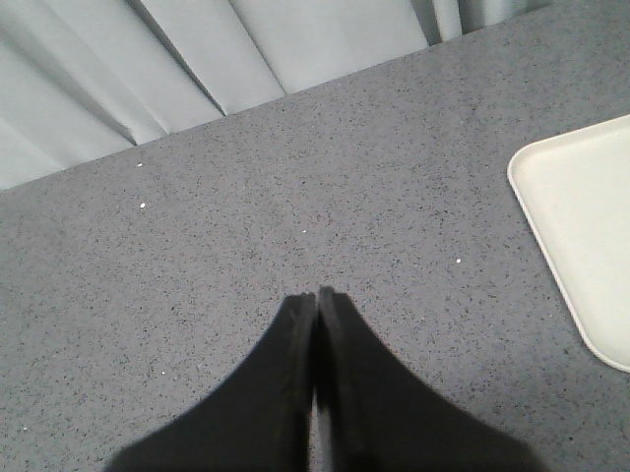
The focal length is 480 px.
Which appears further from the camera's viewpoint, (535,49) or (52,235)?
(52,235)

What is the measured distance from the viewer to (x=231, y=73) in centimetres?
60.1

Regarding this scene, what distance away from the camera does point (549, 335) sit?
1.217 ft

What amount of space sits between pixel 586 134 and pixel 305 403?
0.452m

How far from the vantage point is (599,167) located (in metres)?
0.432

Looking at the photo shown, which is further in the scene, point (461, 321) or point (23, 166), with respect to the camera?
point (23, 166)

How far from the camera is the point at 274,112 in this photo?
63.0cm

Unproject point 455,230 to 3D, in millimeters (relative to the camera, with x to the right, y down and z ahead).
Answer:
(129, 15, 448)

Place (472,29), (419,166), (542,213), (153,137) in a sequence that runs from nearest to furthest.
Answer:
(542,213) → (419,166) → (472,29) → (153,137)

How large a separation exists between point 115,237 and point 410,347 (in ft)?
1.275

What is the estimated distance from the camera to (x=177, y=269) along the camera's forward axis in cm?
53.4

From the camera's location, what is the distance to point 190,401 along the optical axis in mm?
438

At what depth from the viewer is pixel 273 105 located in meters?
0.640

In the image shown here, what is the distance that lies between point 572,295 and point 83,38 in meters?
0.555

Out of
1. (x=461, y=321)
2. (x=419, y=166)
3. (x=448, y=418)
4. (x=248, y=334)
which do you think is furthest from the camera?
(x=419, y=166)

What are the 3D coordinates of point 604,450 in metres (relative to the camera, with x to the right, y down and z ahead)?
(0.191, 0.156, 0.320)

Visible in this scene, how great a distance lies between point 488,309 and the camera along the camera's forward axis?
0.398m

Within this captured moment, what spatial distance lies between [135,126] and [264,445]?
0.665 metres

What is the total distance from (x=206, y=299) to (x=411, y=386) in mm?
444

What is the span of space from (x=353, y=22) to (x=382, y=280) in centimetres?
31.4

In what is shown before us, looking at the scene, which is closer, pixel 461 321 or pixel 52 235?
pixel 461 321

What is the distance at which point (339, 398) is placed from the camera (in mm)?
79

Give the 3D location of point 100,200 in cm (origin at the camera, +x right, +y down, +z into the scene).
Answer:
(-28.6, -1.9, 64.7)
